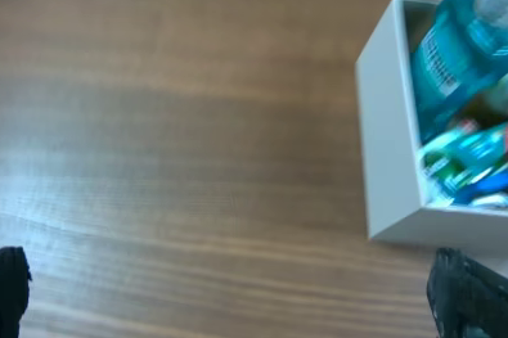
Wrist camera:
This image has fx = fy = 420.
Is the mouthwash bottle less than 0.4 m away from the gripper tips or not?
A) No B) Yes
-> B
